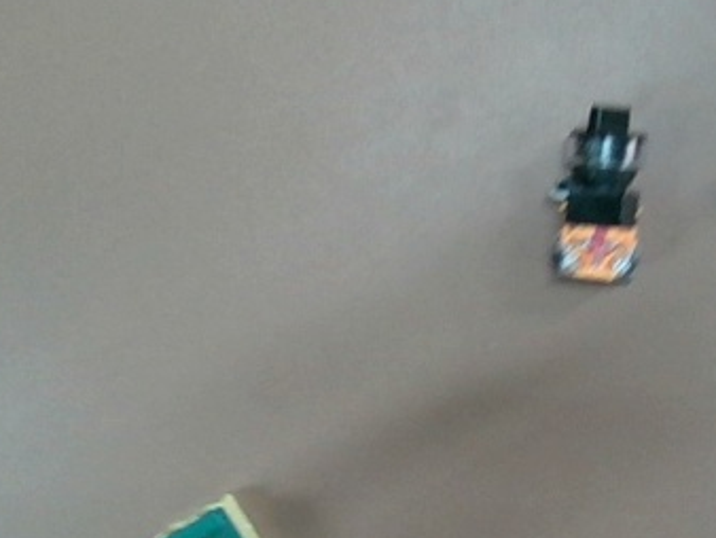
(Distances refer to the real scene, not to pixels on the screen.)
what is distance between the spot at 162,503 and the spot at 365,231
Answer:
Somewhere around 18.4 centimetres.
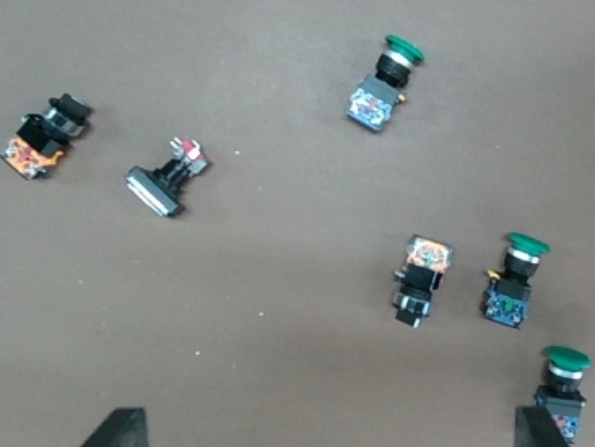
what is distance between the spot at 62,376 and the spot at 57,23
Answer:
Somewhere around 31.2 centimetres.
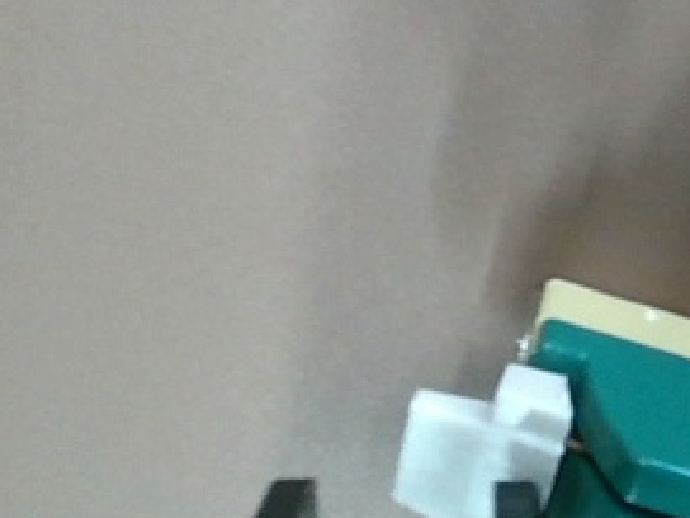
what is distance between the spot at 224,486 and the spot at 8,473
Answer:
Somewhere around 5.3 centimetres.
